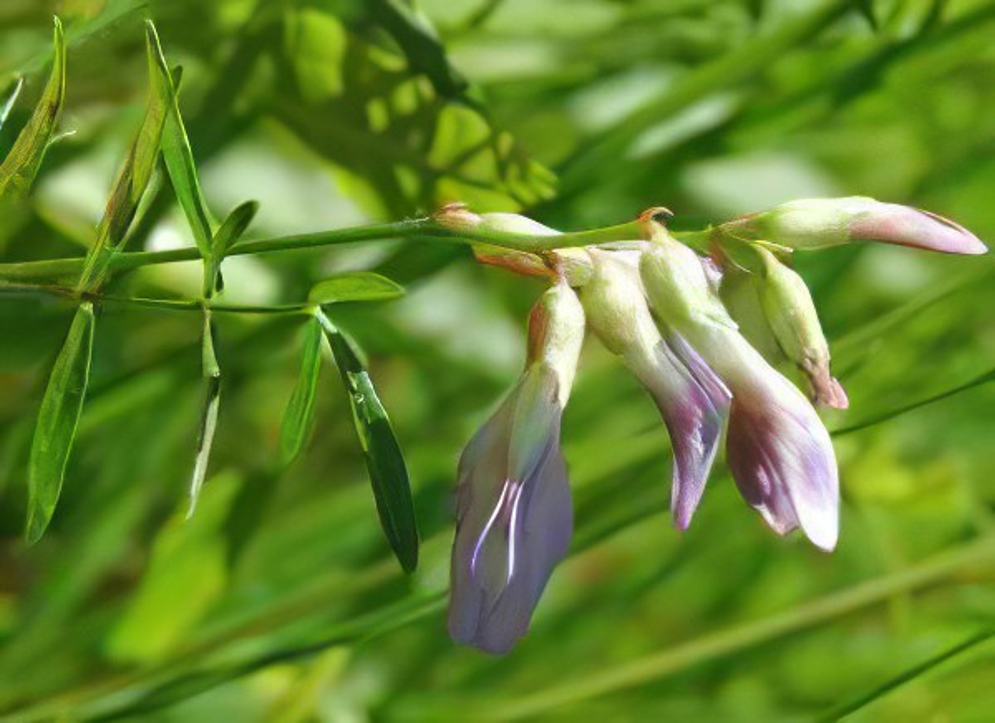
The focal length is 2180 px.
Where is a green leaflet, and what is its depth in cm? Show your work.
Position in the image: (128, 179)
Endpoints: (95, 289), (155, 37)
Size in the image = √((155 - 95)² + (289 - 37)²) = 259 px
Real size ≈ 1.2 cm
Depth = focal length × real size / size in the image = 2180 × 1.2 / 259 = 10.1 cm
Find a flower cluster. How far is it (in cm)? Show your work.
Position in the image: (685, 377)
Endpoints: (451, 571), (909, 208)
Size in the image = √((909 - 451)² + (571 - 208)²) = 584 px
Real size ≈ 2.7 cm
Depth = focal length × real size / size in the image = 2180 × 2.7 / 584 = 10.1 cm
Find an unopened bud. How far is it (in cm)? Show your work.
Position in the image: (854, 226)
Endpoints: (722, 226), (987, 249)
Size in the image = √((987 - 722)² + (249 - 226)²) = 266 px
Real size ≈ 1.2 cm
Depth = focal length × real size / size in the image = 2180 × 1.2 / 266 = 9.8 cm
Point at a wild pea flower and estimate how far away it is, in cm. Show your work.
Position in the image: (516, 488)
Endpoints: (480, 647), (563, 282)
Size in the image = √((563 - 480)² + (647 - 282)²) = 374 px
Real size ≈ 1.7 cm
Depth = focal length × real size / size in the image = 2180 × 1.7 / 374 = 9.9 cm
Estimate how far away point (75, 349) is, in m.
0.102
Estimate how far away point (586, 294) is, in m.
0.102
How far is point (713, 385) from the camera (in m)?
0.101
